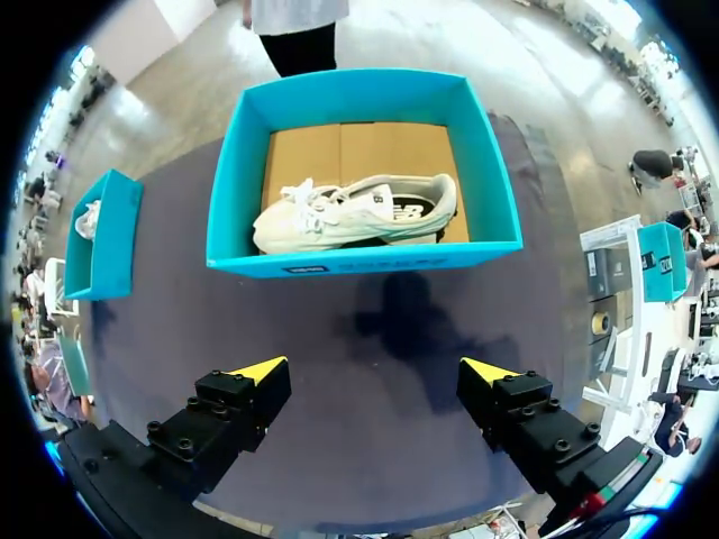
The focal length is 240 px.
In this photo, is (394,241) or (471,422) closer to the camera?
(394,241)

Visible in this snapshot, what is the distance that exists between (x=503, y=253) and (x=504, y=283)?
0.454ft

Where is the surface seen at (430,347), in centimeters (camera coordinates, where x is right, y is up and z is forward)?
(8.9, -11.5, 36.0)

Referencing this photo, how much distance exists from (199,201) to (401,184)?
1.324 ft

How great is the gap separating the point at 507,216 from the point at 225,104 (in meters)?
0.70

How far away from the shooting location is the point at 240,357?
0.35m

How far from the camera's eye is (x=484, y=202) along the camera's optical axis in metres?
0.31

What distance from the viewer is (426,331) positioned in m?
0.36

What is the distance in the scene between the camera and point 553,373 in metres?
0.36

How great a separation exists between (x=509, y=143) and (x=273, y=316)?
0.59 meters

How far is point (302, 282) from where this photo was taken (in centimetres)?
36.3

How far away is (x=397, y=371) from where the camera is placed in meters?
0.35

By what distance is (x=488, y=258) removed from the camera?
0.30m

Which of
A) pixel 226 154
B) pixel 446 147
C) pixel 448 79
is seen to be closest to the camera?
pixel 226 154

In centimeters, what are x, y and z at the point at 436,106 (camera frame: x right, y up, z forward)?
(11.0, 30.7, 33.6)

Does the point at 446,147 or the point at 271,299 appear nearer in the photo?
the point at 271,299

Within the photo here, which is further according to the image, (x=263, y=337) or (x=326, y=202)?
(x=263, y=337)

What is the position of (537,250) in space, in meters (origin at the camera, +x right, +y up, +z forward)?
(0.316, 0.049, 0.381)

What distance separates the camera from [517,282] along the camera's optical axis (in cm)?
37.4

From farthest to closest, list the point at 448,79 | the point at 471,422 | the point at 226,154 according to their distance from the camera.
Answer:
the point at 471,422 > the point at 448,79 > the point at 226,154

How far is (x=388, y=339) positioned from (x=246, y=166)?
1.167 ft

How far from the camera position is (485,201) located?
303mm

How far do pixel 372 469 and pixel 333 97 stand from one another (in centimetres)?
67.1
